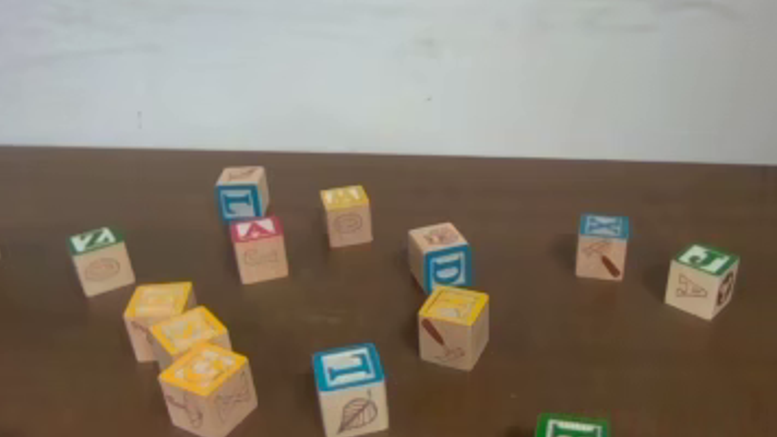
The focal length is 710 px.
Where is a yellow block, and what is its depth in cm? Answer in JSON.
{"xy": [455, 304], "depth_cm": 38.1}
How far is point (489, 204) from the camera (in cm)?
56.1
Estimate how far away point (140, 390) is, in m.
0.371
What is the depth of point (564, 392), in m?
0.369
